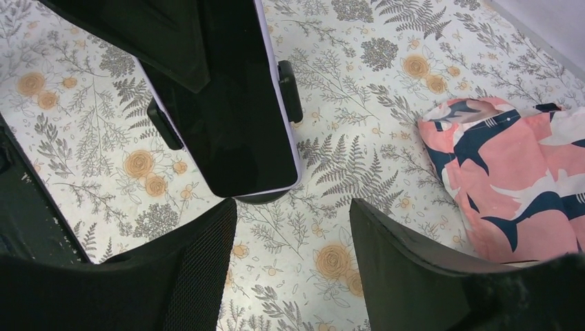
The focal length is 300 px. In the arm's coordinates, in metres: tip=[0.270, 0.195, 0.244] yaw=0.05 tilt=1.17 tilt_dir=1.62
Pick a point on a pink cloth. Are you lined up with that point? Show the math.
Pink cloth: at (510, 173)
Going straight down, the gripper lands at: (295, 238)
Gap right in the image ≈ 0.261 m
Gap up in the image ≈ 0.073 m
Image right, in the arm's axes = (cos(yaw), sin(yaw)) = (cos(0.05), sin(0.05)) = (0.999, 0.050)
Image up, in the arm's axes = (-sin(yaw), cos(yaw)) = (-0.050, 0.999)
Move = gap right × image right + gap up × image up = 0.261 × (0.999, 0.050) + 0.073 × (-0.050, 0.999) = (0.257, 0.086) m
Goal = tip + move = (0.270, 0.195) + (0.257, 0.086) = (0.527, 0.281) m
Distance to move = √(0.257² + 0.086²) = 0.271 m
Lined up (within 0.02 m)? 0.271 ≥ 0.02, so no
